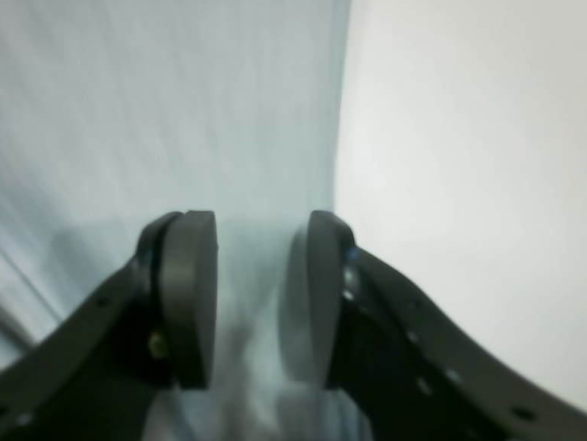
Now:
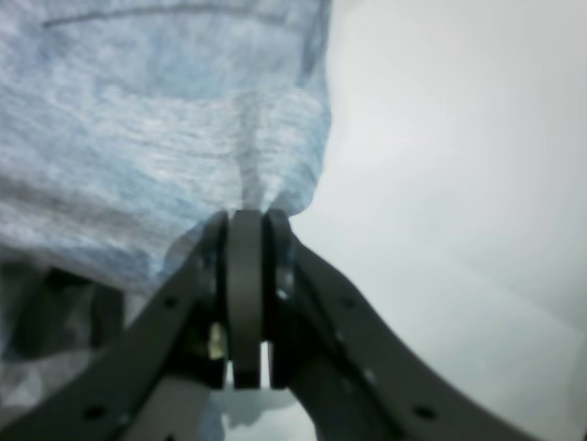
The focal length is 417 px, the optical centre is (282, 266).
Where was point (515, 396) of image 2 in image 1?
out of view
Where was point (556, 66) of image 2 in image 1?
out of view
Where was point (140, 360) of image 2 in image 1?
on the gripper
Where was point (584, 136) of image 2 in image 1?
out of view
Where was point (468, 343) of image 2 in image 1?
out of view
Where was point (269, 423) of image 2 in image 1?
out of view
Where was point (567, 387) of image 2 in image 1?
out of view
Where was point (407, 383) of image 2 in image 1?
on the gripper
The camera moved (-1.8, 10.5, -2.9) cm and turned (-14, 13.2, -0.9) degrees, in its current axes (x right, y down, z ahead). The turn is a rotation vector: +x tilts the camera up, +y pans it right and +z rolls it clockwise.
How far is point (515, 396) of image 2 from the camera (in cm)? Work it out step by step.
Match in image 1: out of view, so can't triangulate
Depth by eye ≈ 28.6 cm
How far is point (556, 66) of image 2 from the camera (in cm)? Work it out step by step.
Match in image 1: out of view, so can't triangulate
Depth by eye ≈ 22.6 cm
